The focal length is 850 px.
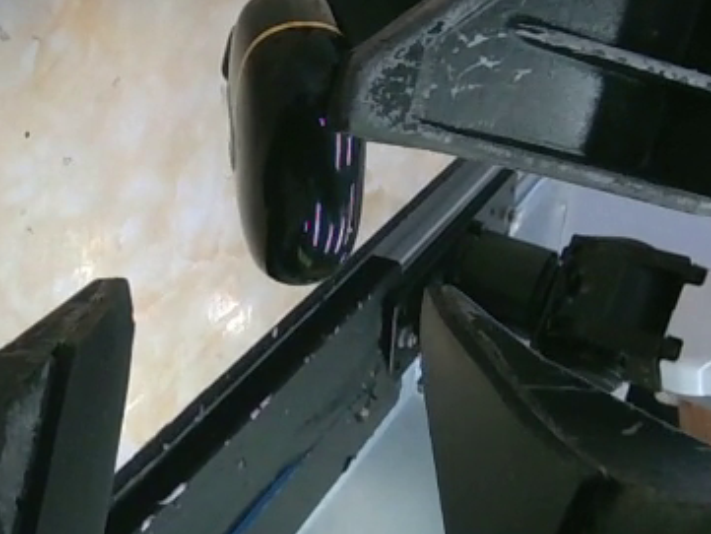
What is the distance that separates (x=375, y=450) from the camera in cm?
57.8

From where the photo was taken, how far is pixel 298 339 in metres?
0.430

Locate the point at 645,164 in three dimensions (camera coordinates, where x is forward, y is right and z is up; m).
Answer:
(0.174, 0.057, 0.021)

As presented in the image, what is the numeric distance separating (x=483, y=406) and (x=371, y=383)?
1.392 ft

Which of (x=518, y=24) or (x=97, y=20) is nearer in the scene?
(x=518, y=24)

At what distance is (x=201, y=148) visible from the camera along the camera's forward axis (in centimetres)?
29.9

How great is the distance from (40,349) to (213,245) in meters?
0.224

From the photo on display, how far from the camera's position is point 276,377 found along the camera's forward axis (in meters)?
0.421

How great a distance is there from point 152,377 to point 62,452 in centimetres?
22.5

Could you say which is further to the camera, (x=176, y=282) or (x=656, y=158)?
(x=176, y=282)

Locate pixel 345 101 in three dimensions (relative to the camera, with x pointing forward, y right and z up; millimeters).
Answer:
(136, -2, 27)

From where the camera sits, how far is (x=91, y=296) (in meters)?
0.130

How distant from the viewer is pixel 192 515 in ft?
1.260

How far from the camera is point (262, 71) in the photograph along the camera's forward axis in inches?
5.60

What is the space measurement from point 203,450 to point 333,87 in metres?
0.272

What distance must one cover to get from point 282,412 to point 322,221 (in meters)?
0.294

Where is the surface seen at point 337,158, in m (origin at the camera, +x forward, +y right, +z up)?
(0.150, -0.003, 0.019)

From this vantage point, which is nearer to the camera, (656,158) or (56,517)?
(56,517)

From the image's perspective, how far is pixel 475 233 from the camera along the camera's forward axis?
584 millimetres

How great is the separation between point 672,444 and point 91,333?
7.2 centimetres

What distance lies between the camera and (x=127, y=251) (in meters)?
0.281

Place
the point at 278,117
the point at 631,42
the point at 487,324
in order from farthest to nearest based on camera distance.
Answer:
the point at 631,42 → the point at 278,117 → the point at 487,324

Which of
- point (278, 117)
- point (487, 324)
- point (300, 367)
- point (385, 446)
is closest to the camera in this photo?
point (487, 324)
